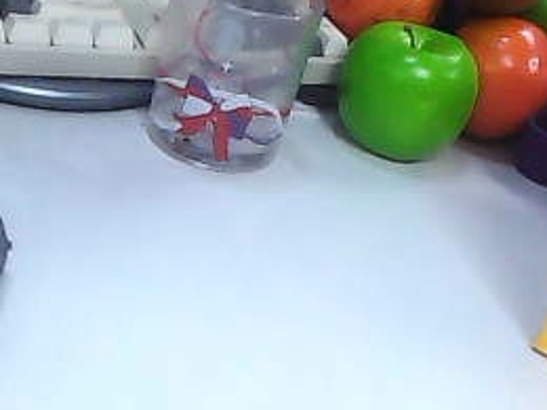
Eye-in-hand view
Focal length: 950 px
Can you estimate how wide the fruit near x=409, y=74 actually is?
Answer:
~7.8 centimeters
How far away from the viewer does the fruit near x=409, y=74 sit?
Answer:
~53.7 centimeters
